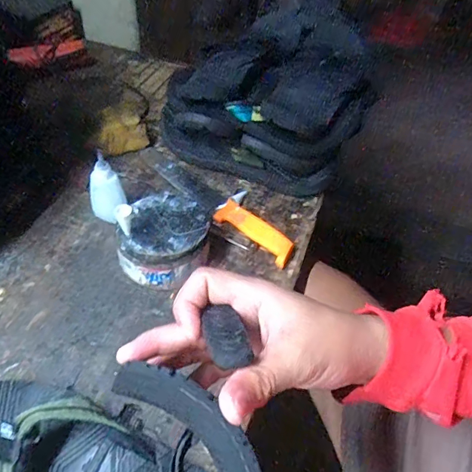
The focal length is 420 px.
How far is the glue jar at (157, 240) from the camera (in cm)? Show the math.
Edges: (164, 192), (164, 290)
Real size ~ 11.2 cm
Apparent size = 290 - 192 = 98 px
Distance from the camera = focal length * real size / apparent size = 420 * 11.2 / 98 = 48.0 cm
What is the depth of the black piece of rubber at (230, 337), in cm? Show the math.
Edges: (214, 304), (236, 369)
Real size ~ 3.9 cm
Apparent size = sqrt((236 - 214)**2 + (369 - 304)**2) = 69 px
Distance from the camera = focal length * real size / apparent size = 420 * 3.9 / 69 = 23.7 cm
